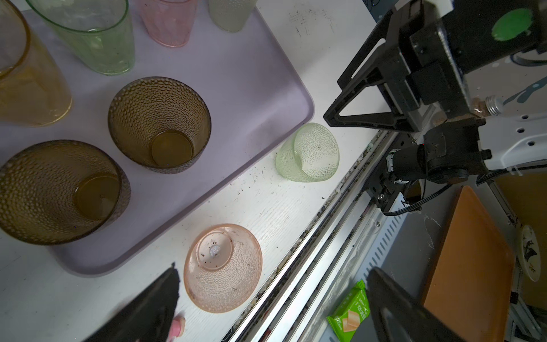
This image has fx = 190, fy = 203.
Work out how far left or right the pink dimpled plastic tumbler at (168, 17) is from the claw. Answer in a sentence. For the fingers to line up with the pink dimpled plastic tumbler at (168, 17), the hand should shift 12 cm left.
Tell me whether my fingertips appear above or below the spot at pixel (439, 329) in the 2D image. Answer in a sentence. In the 2D image, the fingertips are above the spot at pixel (439, 329).
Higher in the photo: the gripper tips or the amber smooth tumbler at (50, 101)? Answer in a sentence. In the photo, the amber smooth tumbler at (50, 101) appears higher than the gripper tips.
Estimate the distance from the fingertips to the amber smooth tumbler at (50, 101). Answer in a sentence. The Euclidean distance from the gripper fingertips to the amber smooth tumbler at (50, 101) is 25 cm.
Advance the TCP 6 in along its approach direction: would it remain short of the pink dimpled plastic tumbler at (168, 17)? Yes.
